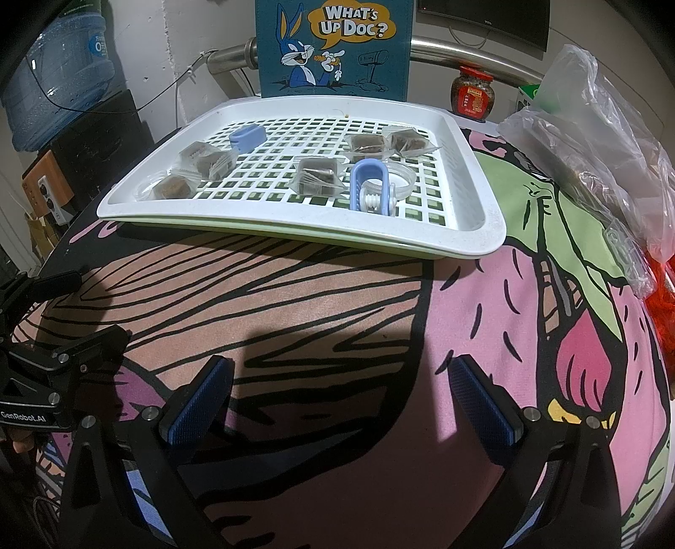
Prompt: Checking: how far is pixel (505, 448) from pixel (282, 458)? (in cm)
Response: Roughly 8.4 centimeters.

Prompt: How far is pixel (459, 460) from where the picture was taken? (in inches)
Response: The depth is 3.3 inches.

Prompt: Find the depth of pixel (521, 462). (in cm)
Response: Maybe 4.2 centimeters.

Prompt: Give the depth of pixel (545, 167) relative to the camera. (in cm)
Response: Maybe 23.1 centimeters.

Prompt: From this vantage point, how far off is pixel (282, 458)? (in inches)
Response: Estimated at 3.5 inches.

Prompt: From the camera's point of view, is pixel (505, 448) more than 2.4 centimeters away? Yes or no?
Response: Yes.

